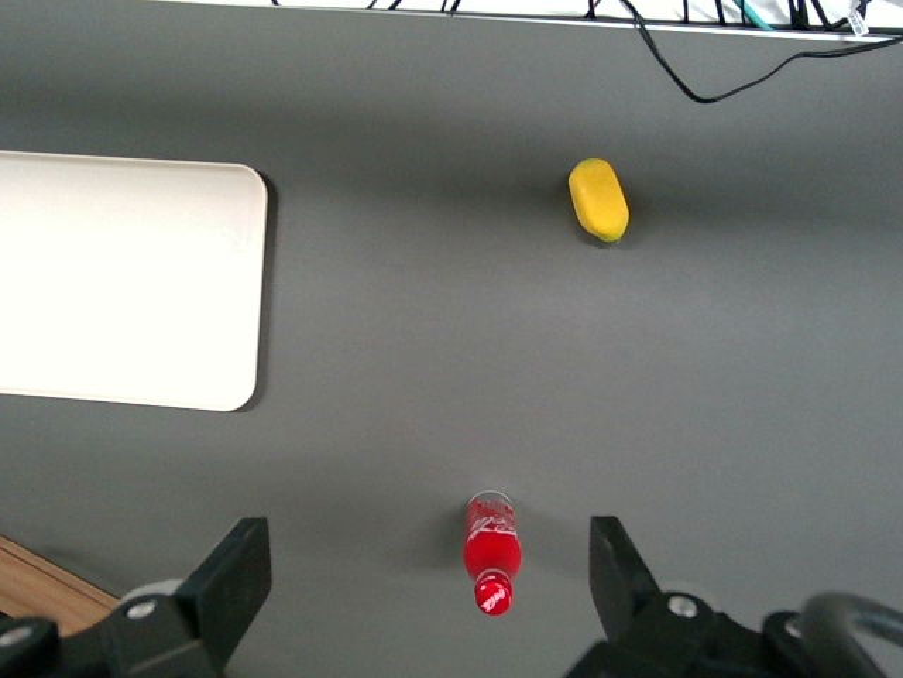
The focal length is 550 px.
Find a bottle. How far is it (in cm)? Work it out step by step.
Pixel: (490, 543)
Opposite edges: (465, 557), (519, 548)
Apparent size = √((519 − 465)² + (557 − 548)²) = 55 px
Real size ≈ 4.7 cm
Distance = focal length × real size ÷ apparent size = 550 × 4.7 ÷ 55 = 47.0 cm
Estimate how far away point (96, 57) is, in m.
0.59
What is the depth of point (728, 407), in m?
0.58
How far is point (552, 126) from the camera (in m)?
0.58
